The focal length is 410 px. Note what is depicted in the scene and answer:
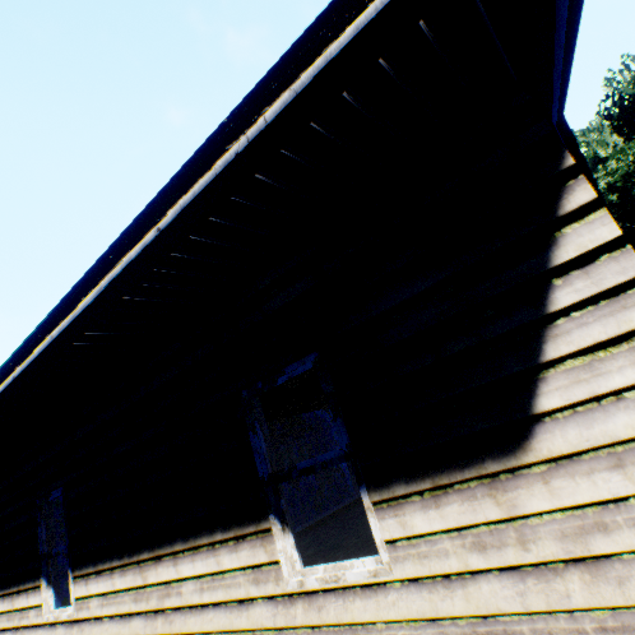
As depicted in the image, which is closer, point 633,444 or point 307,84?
point 307,84

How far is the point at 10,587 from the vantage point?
7.08 m

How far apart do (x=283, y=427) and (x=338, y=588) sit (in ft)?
35.0

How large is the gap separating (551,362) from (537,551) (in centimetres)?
103

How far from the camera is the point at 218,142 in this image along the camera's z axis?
2109 mm

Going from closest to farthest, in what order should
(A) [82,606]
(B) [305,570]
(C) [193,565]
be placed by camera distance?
(B) [305,570]
(C) [193,565]
(A) [82,606]

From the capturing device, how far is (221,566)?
12.8ft

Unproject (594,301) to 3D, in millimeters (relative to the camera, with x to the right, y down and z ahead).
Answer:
(1478, -91, 2120)

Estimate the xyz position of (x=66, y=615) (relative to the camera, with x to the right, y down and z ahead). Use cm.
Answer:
(-326, 386, 574)

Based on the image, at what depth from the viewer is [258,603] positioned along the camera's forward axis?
3.59m

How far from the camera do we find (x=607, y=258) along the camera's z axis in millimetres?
2088

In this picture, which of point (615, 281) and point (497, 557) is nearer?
point (615, 281)

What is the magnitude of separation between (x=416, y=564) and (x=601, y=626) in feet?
3.27

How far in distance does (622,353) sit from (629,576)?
1.08 m

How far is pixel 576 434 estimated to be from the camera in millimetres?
2166

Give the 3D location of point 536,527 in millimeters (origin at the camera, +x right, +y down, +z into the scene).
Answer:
(1204, 1142, 2283)

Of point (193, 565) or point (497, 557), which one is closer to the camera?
point (497, 557)

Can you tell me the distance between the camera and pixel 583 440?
2147 mm

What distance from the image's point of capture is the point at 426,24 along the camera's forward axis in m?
1.85

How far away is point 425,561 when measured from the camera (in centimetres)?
268

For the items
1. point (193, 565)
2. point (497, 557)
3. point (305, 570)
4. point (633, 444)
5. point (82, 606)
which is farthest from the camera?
point (82, 606)

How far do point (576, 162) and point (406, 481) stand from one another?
24.6 ft

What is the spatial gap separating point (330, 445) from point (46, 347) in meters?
12.4
